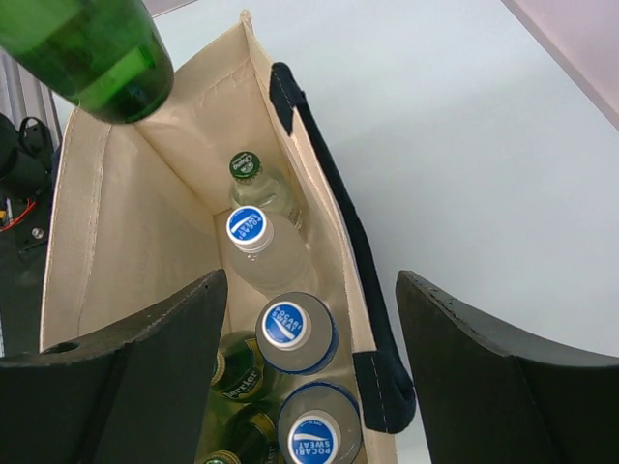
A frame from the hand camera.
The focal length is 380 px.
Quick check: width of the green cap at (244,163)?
1.1 in.

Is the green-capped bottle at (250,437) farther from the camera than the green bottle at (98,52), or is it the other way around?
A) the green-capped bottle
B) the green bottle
A)

